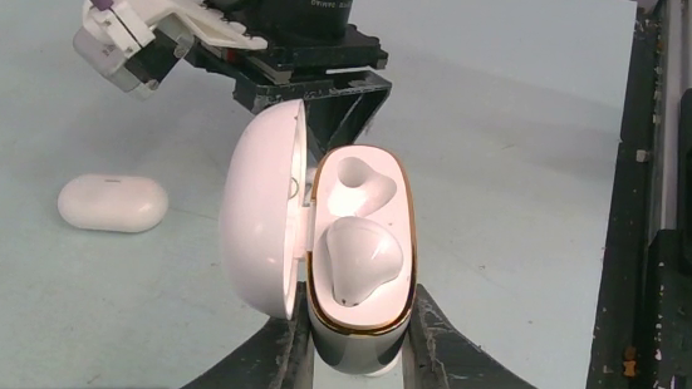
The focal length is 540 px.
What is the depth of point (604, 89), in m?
0.464
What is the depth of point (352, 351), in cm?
10.9
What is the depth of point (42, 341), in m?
0.293
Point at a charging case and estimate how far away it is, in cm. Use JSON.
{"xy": [346, 234], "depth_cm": 10.7}
